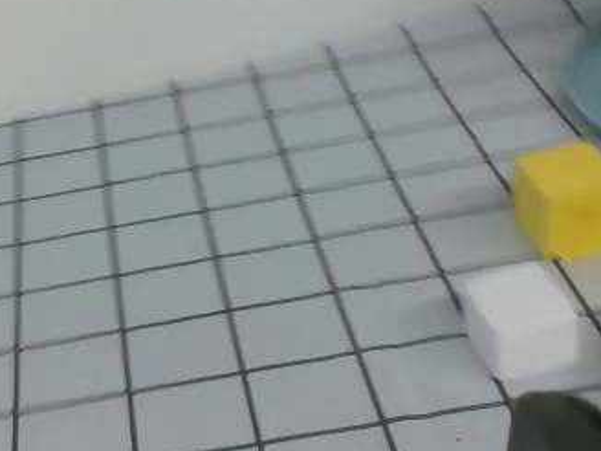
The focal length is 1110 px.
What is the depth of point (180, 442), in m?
0.431
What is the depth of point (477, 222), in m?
0.522
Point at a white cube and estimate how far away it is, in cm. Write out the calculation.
Location: (519, 314)
Opposite edges: (509, 266), (533, 375)
Span in the image = sqrt((533 - 509)^2 + (375 - 266)^2) = 112 px
Actual span: about 4.4 cm
Distance = focal length * actual span / span in the image = 1110 * 4.4 / 112 = 43.6 cm
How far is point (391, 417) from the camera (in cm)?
42.8
